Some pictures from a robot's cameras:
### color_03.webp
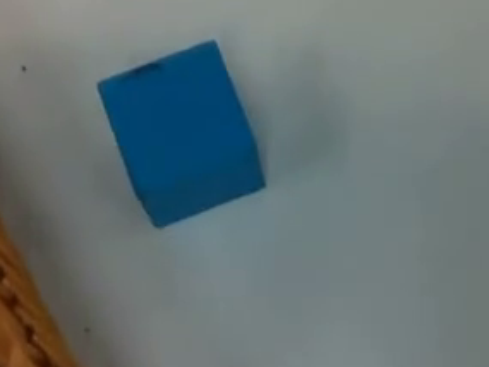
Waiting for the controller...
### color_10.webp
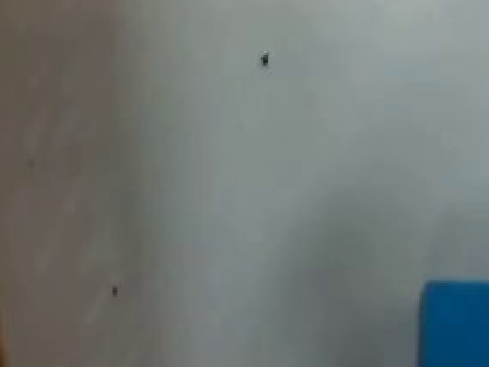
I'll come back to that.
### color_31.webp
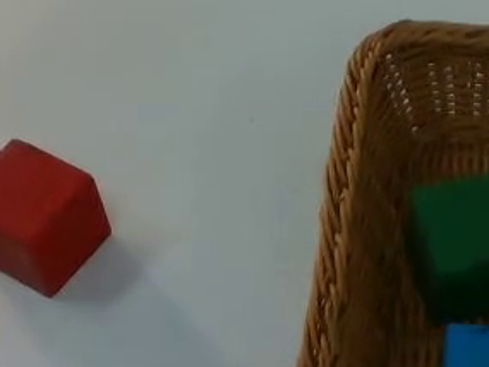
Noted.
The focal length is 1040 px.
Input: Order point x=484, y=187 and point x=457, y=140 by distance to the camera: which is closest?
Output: point x=484, y=187
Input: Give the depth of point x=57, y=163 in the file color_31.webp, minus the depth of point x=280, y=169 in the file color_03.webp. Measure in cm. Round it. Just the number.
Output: 7
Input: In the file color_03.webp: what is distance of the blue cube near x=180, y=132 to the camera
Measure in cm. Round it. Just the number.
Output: 40
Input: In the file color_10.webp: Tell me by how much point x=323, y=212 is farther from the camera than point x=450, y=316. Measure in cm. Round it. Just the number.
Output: 6
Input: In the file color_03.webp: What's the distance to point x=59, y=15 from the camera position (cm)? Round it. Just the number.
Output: 48
